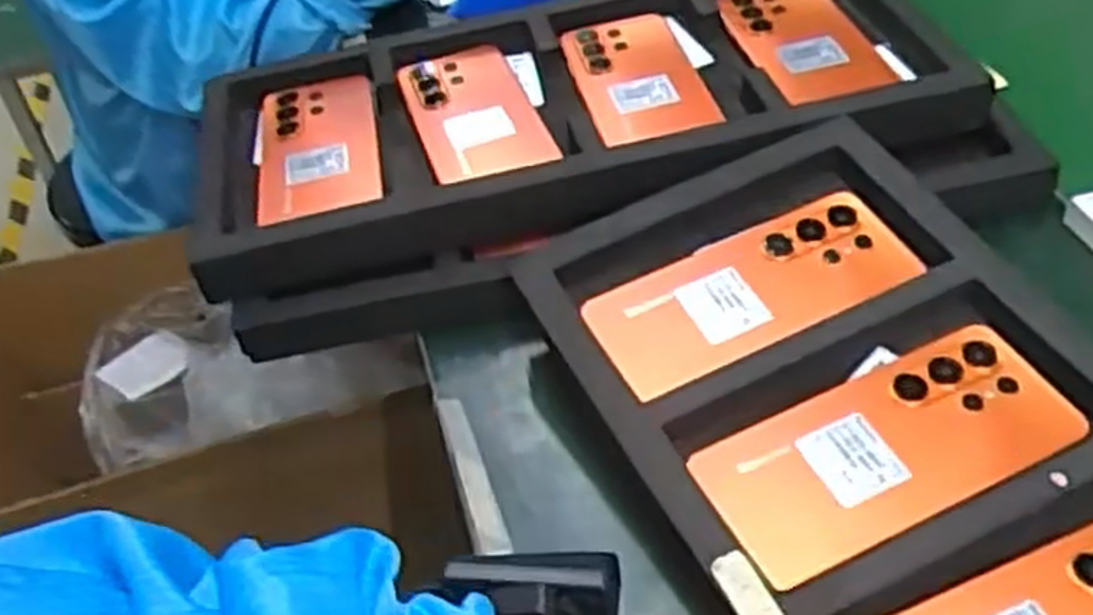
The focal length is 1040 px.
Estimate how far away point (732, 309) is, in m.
0.54
